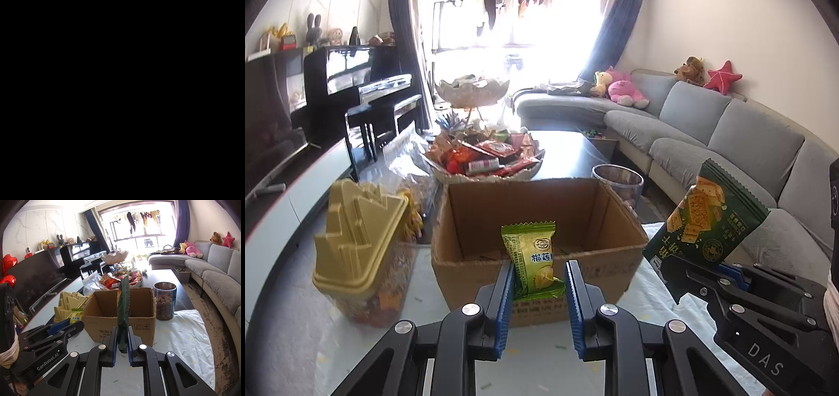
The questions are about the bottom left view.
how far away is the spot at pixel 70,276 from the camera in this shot approx. 165 centimetres
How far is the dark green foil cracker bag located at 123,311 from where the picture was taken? approx. 9 centimetres
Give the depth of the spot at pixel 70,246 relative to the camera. approx. 138 centimetres
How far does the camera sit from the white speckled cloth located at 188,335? approx. 27 centimetres
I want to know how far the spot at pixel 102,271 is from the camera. approx. 208 centimetres
